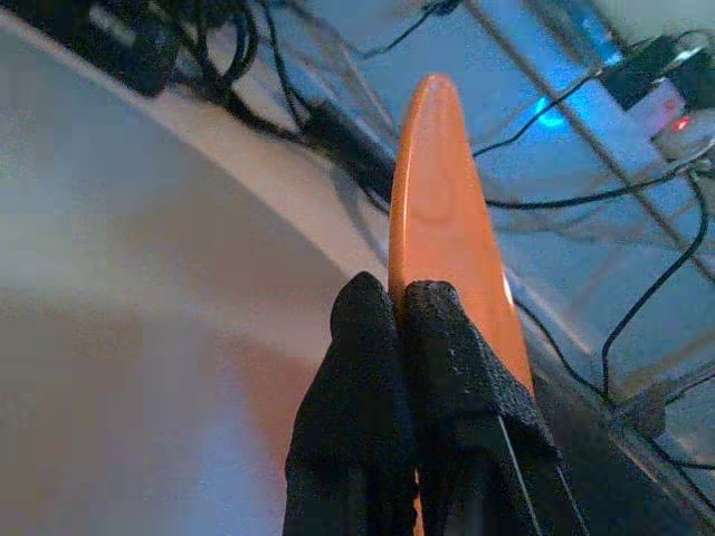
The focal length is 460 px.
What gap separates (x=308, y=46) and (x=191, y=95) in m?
0.21

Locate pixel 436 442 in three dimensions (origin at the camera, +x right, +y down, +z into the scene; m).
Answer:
(0.010, 0.024, 0.062)

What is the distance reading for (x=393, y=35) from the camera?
0.48m

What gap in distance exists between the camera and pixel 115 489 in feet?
0.41

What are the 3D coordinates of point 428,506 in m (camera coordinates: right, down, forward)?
(0.009, 0.033, 0.062)

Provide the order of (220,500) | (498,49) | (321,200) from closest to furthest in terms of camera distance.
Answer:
(220,500), (321,200), (498,49)

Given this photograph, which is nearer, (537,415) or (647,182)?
(537,415)

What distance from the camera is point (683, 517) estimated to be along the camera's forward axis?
545 mm

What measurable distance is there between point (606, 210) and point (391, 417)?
1.765 feet

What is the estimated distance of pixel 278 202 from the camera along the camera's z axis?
1.058ft

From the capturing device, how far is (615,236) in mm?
524

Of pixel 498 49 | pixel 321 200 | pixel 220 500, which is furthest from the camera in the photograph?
pixel 498 49

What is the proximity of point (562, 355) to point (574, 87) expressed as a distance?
326mm

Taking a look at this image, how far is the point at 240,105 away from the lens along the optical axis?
0.37 metres

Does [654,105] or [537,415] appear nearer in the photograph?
[537,415]

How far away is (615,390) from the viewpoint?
59.6 cm

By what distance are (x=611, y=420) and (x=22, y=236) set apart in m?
0.63

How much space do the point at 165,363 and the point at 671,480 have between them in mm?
680

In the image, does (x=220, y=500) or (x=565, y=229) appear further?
(x=565, y=229)

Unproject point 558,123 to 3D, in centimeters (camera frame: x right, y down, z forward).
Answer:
(21.2, -15.8, 48.5)

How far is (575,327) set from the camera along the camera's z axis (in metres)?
0.58

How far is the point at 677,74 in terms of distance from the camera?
50.0cm

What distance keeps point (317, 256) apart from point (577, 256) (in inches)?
14.73
